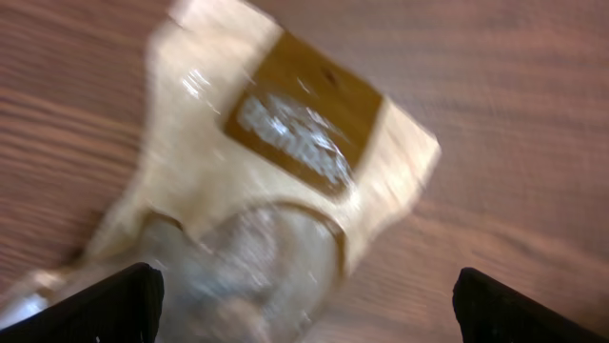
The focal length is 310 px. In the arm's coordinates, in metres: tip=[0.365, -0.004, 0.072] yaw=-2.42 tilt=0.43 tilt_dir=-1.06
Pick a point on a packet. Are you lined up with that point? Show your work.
Packet: at (288, 158)
Where the gripper would land: (292, 240)
Error right in the image ~ -0.002 m
Error up in the image ~ 0.038 m
Image right, in the arm's axes = (cos(yaw), sin(yaw)) = (cos(-2.42), sin(-2.42)) = (-0.751, -0.661)
Image up, in the arm's axes = (-sin(yaw), cos(yaw)) = (0.661, -0.751)
Move = error right * image right + error up * image up = -0.002 * (-0.751, -0.661) + 0.038 * (0.661, -0.751) = (0.027, -0.027) m
Goal = tip + move = (0.365, -0.004) + (0.027, -0.027) = (0.392, -0.031) m
Length of the move = sqrt(0.027**2 + (-0.027)**2) = 0.038 m
Lined up (within 0.02 m)? 0.038 >= 0.02, so no
